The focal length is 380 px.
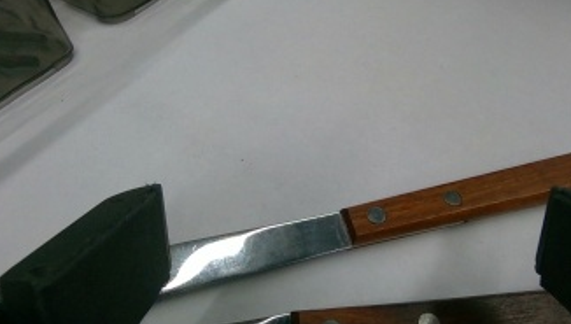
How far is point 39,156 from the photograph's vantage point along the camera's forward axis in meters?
0.15

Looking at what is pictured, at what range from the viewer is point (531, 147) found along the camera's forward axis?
5.81 inches

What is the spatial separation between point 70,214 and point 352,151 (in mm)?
101

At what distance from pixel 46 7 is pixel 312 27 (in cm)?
11.5

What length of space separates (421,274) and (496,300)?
0.89 inches

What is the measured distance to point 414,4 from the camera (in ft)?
0.69

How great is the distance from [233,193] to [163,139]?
38mm

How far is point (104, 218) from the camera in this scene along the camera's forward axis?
7.0 centimetres

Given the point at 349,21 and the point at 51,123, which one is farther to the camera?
the point at 349,21

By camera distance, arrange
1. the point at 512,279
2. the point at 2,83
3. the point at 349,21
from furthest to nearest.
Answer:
the point at 349,21
the point at 2,83
the point at 512,279

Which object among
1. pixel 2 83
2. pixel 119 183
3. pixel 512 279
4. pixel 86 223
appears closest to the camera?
pixel 86 223

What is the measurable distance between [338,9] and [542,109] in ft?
0.37

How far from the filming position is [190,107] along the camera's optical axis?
16.2cm

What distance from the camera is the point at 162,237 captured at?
3.14 inches

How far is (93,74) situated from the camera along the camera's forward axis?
0.570ft

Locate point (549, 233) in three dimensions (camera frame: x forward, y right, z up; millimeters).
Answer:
(78, 58, -16)

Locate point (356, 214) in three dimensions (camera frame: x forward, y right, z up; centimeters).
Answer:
(12.1, 2.3, -1.7)

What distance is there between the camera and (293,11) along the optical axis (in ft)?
0.67

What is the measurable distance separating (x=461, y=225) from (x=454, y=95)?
0.07m

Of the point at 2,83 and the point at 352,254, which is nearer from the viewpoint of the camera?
the point at 352,254

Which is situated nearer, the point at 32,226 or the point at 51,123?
the point at 32,226

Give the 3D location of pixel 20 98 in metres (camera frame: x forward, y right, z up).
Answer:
(0.165, -0.107, 0.025)

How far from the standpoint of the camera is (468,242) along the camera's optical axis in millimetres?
122
